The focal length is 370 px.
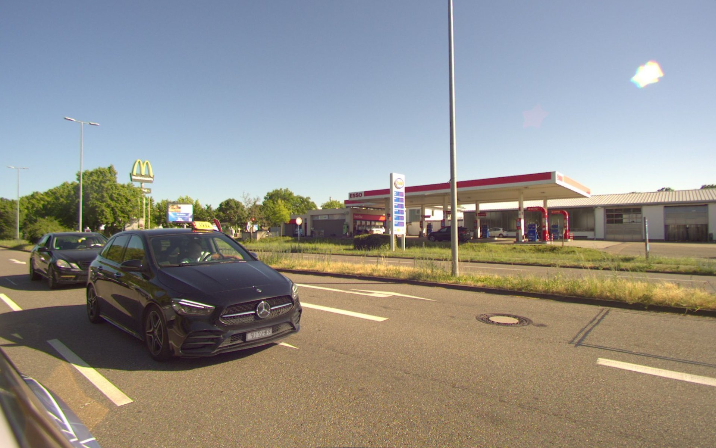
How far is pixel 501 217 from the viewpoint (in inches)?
2223

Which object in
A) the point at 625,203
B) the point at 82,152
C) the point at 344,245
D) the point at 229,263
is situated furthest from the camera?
the point at 625,203

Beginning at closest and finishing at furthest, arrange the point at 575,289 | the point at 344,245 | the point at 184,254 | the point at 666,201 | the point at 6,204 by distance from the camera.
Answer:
the point at 184,254
the point at 575,289
the point at 344,245
the point at 666,201
the point at 6,204

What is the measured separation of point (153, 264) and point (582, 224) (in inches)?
2195

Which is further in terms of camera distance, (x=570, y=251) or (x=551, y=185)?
(x=551, y=185)

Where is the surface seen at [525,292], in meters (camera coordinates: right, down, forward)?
(3.73, 1.45, 8.03)

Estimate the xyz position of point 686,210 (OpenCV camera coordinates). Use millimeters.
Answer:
(38703, -1358, 43103)

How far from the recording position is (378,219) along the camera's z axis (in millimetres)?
60305

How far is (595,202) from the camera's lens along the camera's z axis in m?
50.7

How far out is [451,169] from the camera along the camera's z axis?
982 cm

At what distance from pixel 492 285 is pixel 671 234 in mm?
60736

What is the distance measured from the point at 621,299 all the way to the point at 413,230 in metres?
60.1

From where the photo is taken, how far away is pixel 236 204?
2860 inches

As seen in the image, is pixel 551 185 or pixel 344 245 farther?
pixel 344 245

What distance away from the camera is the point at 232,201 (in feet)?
238

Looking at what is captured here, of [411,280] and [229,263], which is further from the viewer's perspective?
[411,280]

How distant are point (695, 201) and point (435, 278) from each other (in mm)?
48921

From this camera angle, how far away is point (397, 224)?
3143 cm

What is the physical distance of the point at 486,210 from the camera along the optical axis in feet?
192

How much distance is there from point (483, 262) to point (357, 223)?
3605cm

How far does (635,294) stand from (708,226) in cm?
4977

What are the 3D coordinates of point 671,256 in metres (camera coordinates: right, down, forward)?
(20.23, 2.10, 23.59)

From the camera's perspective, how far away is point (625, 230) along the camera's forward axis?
46738 millimetres
